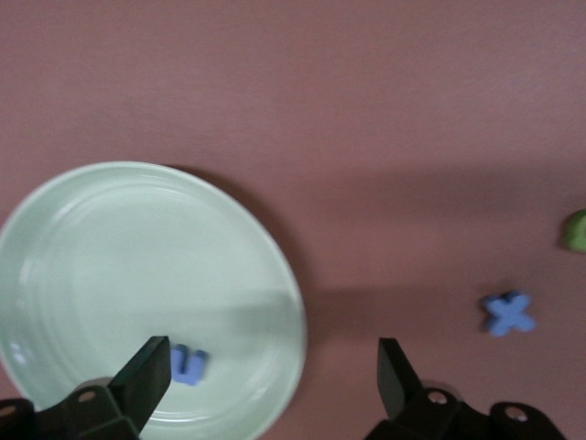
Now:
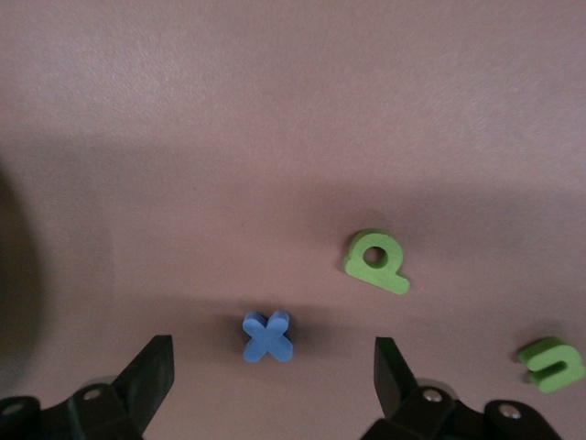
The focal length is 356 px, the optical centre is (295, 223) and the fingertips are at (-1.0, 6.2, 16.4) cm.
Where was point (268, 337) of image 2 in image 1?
[511, 313]
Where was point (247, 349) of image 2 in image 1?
[493, 326]
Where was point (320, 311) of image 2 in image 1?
[553, 285]
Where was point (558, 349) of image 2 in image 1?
out of view
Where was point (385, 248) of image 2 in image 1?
out of view
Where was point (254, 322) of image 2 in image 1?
[497, 303]
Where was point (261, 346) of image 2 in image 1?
[506, 322]
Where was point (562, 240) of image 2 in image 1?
out of view
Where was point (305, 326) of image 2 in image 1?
[539, 300]
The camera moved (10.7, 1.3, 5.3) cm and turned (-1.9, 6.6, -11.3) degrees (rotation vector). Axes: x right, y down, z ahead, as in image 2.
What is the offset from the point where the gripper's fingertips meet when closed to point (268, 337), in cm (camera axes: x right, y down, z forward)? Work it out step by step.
In image 1: (511, 313)
Lens distortion: small
Corrected for the turn = (511, 313) rotated by (1.9, -6.6, 11.3) degrees = (438, 330)
Parallax in x = 438 - 268 = 170 px
Pixels from centre = 438 - 295 = 143 px
Depth = (focal length * move right - pixels from centre * move ahead) / parallax = (356 * 10.7 - 143 * 5.3) / 170 = (3809.2 - 757.9) / 170 = 3051.3 / 170 = 17.9 cm
Right of the camera = (x - centre x) * depth / focal length = (268 - 295) * 17.9 / 356 = -1.4 cm
Down from the camera = (y - centre y) * depth / focal length = (337 - 223) * 17.9 / 356 = 5.7 cm
Offset = (right, down, depth) - fingertips = (-1.4, 5.7, 17.9) - (-1.0, 6.2, 16.4) = (-0.4, -0.5, 1.5) cm
If I closed now, would that point be between the fingertips? no
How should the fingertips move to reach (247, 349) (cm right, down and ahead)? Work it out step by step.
In image 1: (493, 326)
Lens distortion: small
Corrected for the turn = (493, 326) rotated by (1.9, -6.6, 11.3) degrees = (420, 339)
Parallax in x = 420 - 247 = 173 px
Pixels from centre = 420 - 295 = 125 px
Depth = (focal length * move right - pixels from centre * move ahead) / parallax = (356 * 10.7 - 125 * 5.3) / 173 = (3809.2 - 662.5) / 173 = 3146.7 / 173 = 18.2 cm
Right of the camera = (x - centre x) * depth / focal length = (247 - 295) * 18.2 / 356 = -2.5 cm
Down from the camera = (y - centre y) * depth / focal length = (349 - 223) * 18.2 / 356 = 6.4 cm
Offset = (right, down, depth) - fingertips = (-2.5, 6.4, 18.2) - (-1.0, 6.2, 16.4) = (-1.5, 0.2, 1.8) cm
If I closed now, would that point be between the fingertips? no
